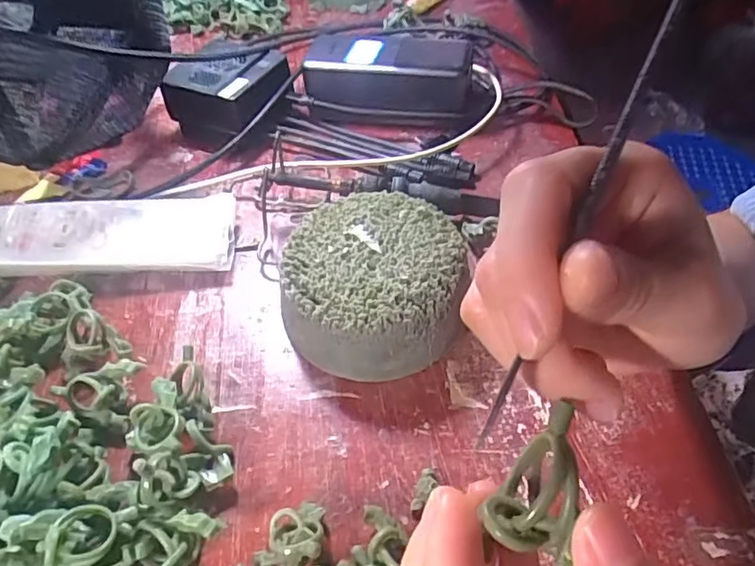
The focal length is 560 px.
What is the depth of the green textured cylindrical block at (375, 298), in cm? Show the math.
Endpoints: (279, 277), (470, 277)
Physical span ≈ 10.9 cm
Span in pixels = 470 − 279 = 191 px
Distance from the camera = focal length × physical span / span in pixels = 560 × 10.9 / 191 = 32.0 cm
